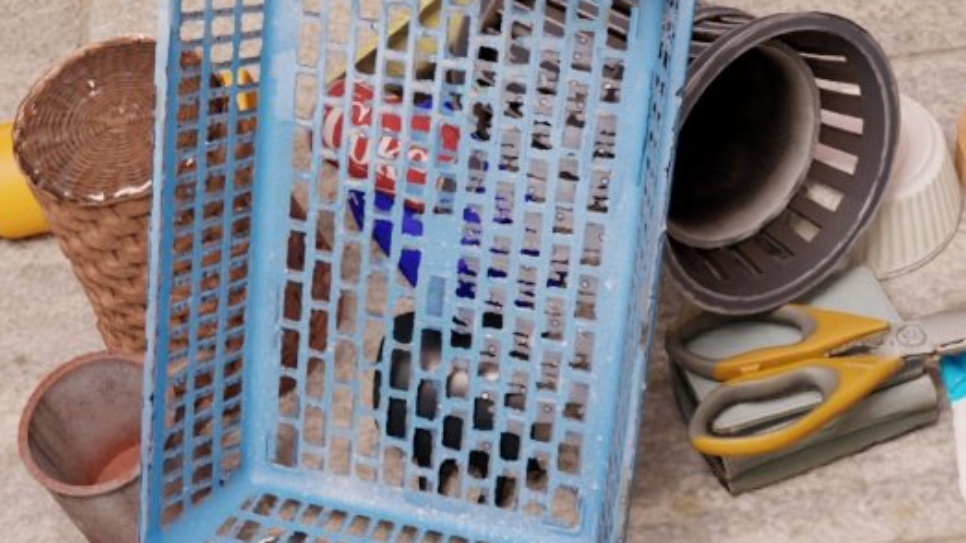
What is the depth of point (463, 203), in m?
0.980
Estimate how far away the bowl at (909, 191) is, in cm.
99.9
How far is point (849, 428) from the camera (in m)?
0.915
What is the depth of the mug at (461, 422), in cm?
95.3
